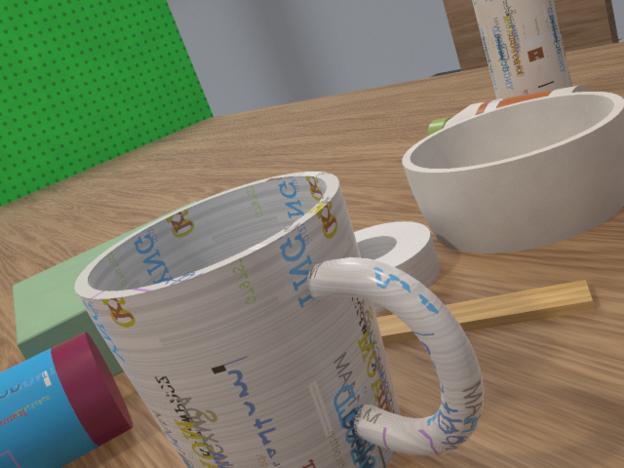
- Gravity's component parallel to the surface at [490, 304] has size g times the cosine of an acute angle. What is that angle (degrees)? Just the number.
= 90
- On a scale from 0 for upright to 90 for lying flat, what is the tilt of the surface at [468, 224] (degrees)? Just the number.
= 9
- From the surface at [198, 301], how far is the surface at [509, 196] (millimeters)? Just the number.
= 180
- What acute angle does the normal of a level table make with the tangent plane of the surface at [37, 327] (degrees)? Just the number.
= 89
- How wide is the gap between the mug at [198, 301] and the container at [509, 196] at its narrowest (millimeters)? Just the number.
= 97
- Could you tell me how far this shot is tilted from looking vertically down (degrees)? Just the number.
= 72
